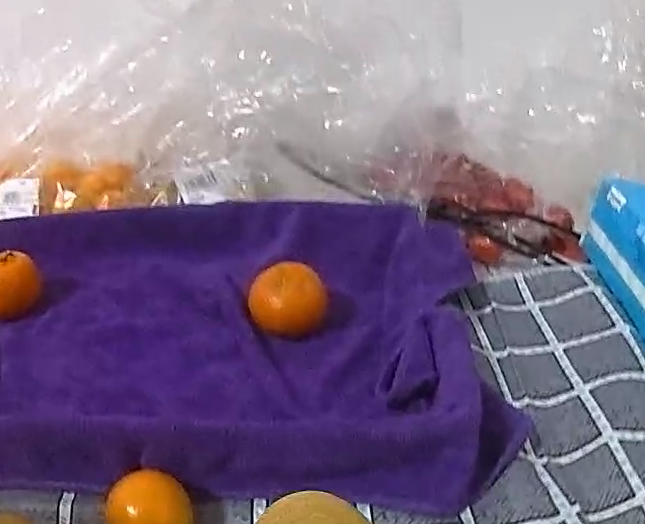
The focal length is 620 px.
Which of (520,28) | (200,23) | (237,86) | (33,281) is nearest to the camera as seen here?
(33,281)

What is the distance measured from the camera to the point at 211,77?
0.44 metres

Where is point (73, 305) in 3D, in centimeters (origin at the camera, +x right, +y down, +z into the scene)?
(-15.4, 2.2, 36.1)

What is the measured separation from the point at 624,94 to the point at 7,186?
495mm

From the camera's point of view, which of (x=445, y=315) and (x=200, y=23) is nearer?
(x=445, y=315)

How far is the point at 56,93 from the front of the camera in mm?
455

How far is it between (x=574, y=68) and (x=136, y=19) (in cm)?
34.3

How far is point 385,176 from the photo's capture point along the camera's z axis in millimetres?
419

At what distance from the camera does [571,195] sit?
46.4 centimetres

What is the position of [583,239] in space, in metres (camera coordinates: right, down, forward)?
(0.175, -0.021, 0.394)

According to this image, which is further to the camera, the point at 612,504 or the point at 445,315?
the point at 445,315

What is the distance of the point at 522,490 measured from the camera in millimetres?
237

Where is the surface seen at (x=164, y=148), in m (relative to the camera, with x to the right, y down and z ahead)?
(-0.110, -0.084, 0.426)

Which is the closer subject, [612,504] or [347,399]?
[612,504]

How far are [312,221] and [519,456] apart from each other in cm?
20.0

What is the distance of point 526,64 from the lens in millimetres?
523

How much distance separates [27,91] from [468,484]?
1.427 ft

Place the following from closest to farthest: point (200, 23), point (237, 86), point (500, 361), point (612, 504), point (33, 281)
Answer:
point (612, 504), point (500, 361), point (33, 281), point (237, 86), point (200, 23)

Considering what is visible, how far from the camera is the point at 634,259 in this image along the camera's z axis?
335 mm

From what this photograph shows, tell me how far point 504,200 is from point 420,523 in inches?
10.85

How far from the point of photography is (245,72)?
0.42 meters

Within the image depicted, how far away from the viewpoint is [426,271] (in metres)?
0.34

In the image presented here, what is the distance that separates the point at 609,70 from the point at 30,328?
1.489 feet
